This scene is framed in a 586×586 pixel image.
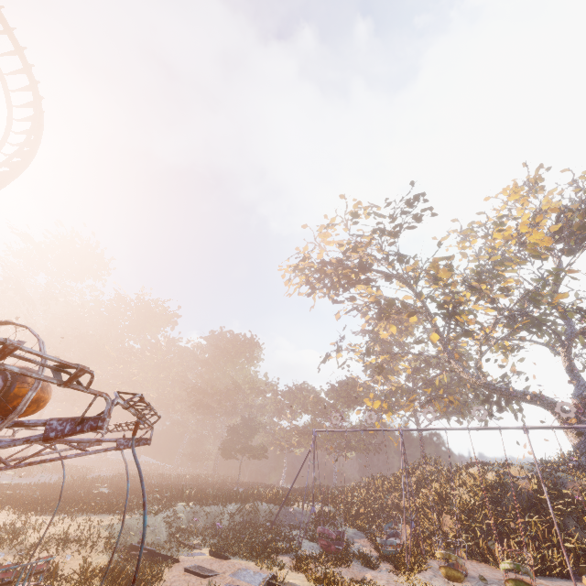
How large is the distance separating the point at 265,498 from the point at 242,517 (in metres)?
4.67

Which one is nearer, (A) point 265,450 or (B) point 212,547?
(B) point 212,547

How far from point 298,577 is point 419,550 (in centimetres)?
837

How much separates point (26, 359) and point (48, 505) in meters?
21.1

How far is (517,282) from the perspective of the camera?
2280cm

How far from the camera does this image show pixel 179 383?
218 feet

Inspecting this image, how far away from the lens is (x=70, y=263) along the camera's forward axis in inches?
2355

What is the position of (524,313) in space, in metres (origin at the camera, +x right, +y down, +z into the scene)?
(19.99, 1.78, 25.33)

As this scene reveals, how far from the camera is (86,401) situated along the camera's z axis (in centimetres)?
5438

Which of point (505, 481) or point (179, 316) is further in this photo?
point (179, 316)

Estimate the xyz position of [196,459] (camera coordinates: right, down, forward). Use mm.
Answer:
(-18926, 32560, 57406)

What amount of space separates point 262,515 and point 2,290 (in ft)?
162

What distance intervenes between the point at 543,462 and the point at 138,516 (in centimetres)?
2708

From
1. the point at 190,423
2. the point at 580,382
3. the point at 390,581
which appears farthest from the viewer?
the point at 190,423

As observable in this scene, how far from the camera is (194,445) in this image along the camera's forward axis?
59.4m

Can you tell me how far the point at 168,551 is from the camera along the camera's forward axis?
14.1 meters

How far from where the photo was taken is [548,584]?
42.9 ft

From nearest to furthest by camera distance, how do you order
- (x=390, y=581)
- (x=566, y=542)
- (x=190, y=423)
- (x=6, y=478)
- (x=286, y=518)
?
(x=390, y=581) → (x=566, y=542) → (x=286, y=518) → (x=6, y=478) → (x=190, y=423)

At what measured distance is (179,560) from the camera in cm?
1294

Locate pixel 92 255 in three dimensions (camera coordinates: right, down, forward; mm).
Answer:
(-41564, -7669, 60594)

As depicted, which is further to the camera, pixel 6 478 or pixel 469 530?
pixel 6 478

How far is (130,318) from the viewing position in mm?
66562

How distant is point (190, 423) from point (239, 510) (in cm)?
6046
